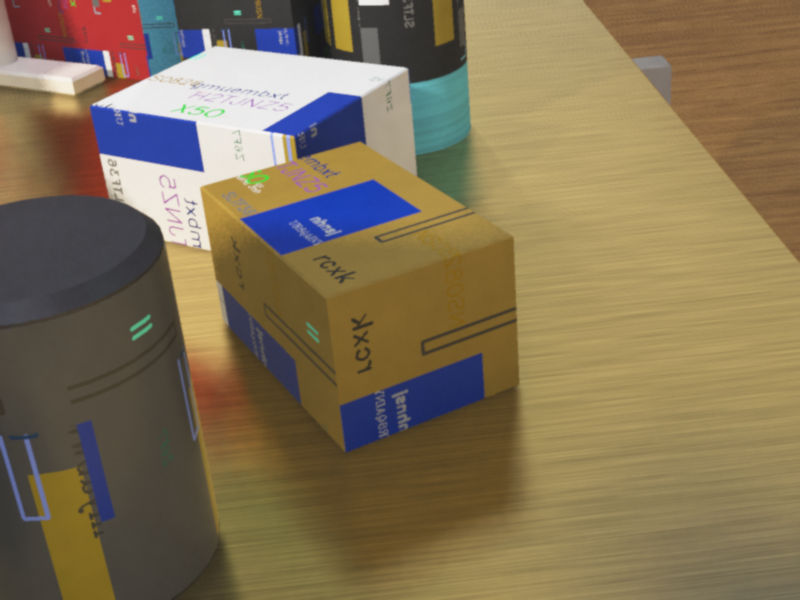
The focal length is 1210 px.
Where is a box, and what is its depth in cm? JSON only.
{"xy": [241, 126], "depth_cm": 52.3}
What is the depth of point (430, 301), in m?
0.410
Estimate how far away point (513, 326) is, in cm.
43.3
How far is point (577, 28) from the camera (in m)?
0.826
